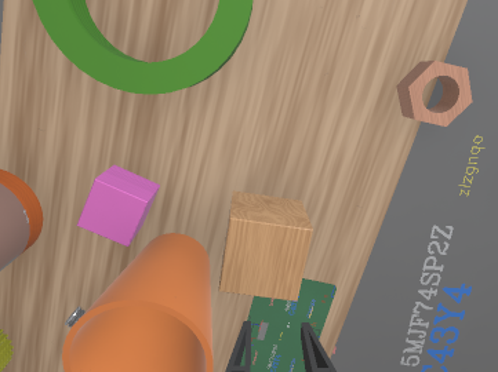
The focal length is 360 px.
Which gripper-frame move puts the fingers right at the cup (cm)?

Roughly 7 cm left, 6 cm down and 6 cm forward.

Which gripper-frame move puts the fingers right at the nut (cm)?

Roughly 10 cm right, 7 cm up and 10 cm forward.

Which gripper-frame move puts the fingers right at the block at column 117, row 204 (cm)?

Roughly 8 cm left, 2 cm up and 7 cm forward.

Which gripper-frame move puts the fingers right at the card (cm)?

Roughly 1 cm right, 9 cm down and 11 cm forward.

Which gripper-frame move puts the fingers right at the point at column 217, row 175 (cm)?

Roughly 3 cm left, 3 cm up and 11 cm forward.

